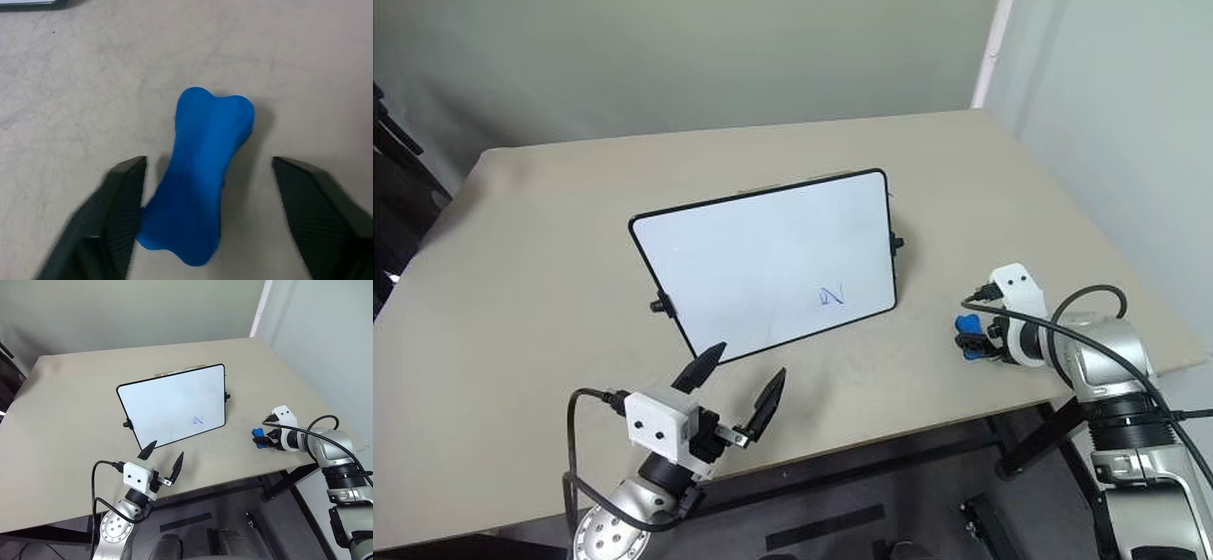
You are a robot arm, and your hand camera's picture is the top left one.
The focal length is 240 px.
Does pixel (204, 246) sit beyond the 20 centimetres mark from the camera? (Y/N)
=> N.
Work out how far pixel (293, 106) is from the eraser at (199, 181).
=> 6.3 centimetres.
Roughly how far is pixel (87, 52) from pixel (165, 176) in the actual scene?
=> 9.0 centimetres.
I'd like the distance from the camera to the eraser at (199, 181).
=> 9.6 centimetres.
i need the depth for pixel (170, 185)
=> 9.7 centimetres.
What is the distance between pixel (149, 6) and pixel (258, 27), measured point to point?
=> 6.6 centimetres.
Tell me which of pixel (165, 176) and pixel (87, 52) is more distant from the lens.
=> Pixel (87, 52).
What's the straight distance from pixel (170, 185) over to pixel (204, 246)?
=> 2.7 centimetres.
